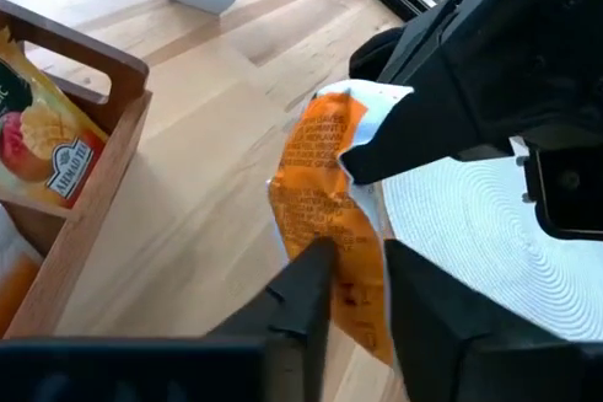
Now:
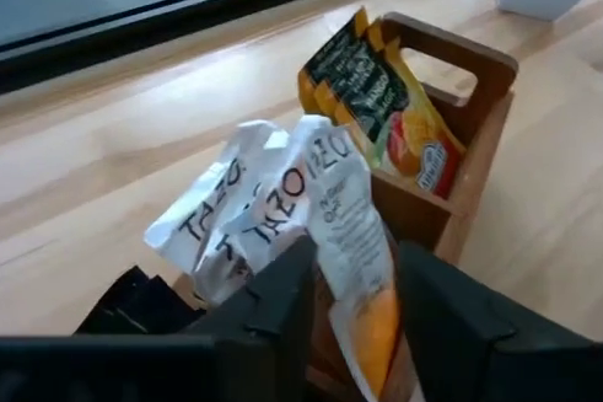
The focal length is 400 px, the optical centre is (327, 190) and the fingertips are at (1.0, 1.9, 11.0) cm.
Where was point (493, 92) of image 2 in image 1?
[127, 93]
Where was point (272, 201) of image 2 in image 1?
out of view
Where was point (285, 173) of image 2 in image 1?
out of view
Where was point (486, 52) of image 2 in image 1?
[113, 53]
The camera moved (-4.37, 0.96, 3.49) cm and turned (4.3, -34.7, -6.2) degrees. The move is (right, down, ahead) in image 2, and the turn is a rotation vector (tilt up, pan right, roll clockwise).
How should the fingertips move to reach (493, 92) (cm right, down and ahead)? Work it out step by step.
In image 1: (127, 93)
Lens distortion: small
With the camera's turn undone = (127, 93) rotated by (-4.3, 34.7, 6.2) degrees = (393, 126)
Disparity in x = 393 - 493 = -100 px
Pixels from centre = 393 - 327 = 66 px
Depth = (focal length × move right - pixels from centre × move ahead) / disparity = (400 × (-4.37) - 66 × 3.49) / (-100) = (-1748 - 230.34) / (-100) = -1978.34 / (-100) = 19.8 cm
Right of the camera = (x - centre x) × depth / focal length = (493 - 327) × 19.8 / 400 = 8.2 cm
Down from the camera = (y - centre y) × depth / focal length = (92 - 190) × 19.8 / 400 = -4.9 cm
Offset = (right, down, depth) - fingertips = (8.2, -4.9, 19.8) - (1.0, 1.9, 11.0) = (7.2, -6.8, 8.8) cm
Is that point where the fingertips would close? no
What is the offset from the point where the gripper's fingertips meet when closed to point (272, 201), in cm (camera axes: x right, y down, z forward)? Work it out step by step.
In image 1: out of view, so can't triangulate
Estimated depth ≈ 11.3 cm
Right of the camera = (x - centre x) × depth / focal length = (272 - 327) × 11.3 / 400 = -1.6 cm
Down from the camera = (y - centre y) × depth / focal length = (201 - 190) × 11.3 / 400 = 0.3 cm
Offset = (right, down, depth) - fingertips = (-1.6, 0.3, 11.3) - (1.0, 1.9, 11.0) = (-2.6, -1.6, 0.3) cm
Is that point where the fingertips would close? maybe
